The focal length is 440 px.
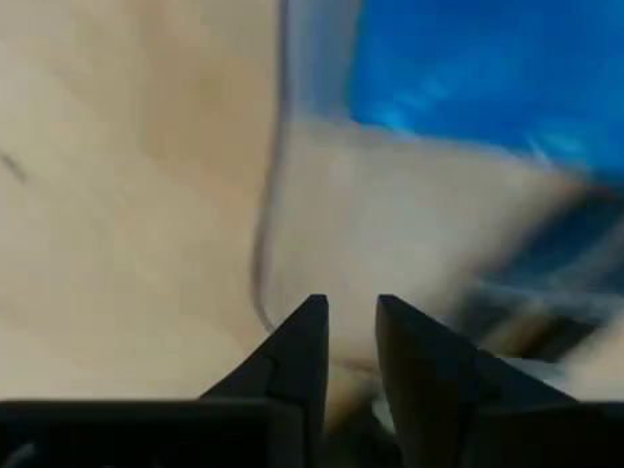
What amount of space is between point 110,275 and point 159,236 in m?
0.026

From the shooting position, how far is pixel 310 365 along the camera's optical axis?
6.9 cm

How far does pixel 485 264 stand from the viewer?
20.9 centimetres

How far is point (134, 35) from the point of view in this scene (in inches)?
5.76

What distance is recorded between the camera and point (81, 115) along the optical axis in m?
0.152

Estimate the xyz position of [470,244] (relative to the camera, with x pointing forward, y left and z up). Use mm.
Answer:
(203, -74, -5)

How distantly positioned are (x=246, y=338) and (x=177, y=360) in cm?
3.2

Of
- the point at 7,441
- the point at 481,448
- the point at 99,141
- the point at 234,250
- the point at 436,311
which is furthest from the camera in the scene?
the point at 436,311

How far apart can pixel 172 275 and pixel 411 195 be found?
10.6 cm

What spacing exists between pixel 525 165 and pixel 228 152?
0.130 metres

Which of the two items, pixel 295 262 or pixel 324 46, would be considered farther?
pixel 295 262

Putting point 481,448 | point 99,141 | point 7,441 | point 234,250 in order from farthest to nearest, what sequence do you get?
point 234,250
point 99,141
point 481,448
point 7,441

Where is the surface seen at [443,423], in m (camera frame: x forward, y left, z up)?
(0.067, -0.020, -0.029)

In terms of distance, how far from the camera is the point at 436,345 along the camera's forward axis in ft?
0.252

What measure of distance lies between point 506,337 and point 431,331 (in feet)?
0.511

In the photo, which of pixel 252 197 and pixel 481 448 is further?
pixel 252 197

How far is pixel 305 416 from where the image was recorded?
58 mm

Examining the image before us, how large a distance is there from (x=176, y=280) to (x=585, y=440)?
165 millimetres

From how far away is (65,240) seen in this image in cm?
16.7

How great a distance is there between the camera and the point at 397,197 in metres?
0.188

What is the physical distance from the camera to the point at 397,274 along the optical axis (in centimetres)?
20.1

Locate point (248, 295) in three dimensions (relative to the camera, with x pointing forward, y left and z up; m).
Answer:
(0.191, 0.028, -0.027)

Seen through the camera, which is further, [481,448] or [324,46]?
[324,46]
